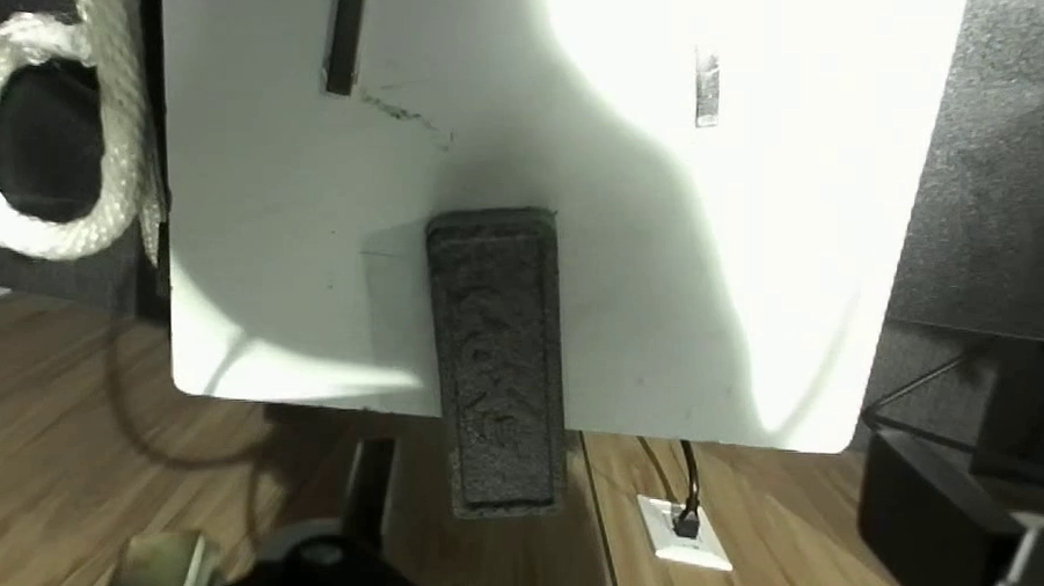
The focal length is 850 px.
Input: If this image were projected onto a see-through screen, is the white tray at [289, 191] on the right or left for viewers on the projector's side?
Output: left
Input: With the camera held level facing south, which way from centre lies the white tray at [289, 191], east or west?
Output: east
